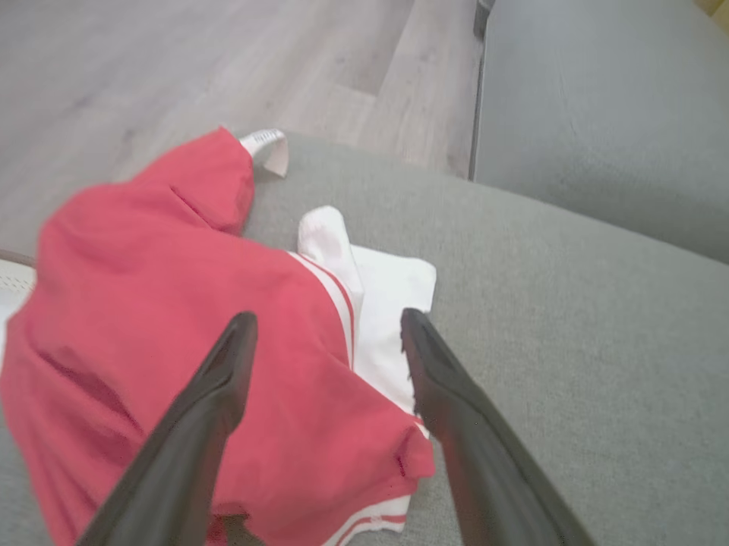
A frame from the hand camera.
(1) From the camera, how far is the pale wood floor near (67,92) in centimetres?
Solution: Roughly 85.0 cm.
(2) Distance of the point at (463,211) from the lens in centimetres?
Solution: Close to 32.6 cm.
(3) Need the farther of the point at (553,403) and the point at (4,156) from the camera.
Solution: Looks like the point at (4,156).
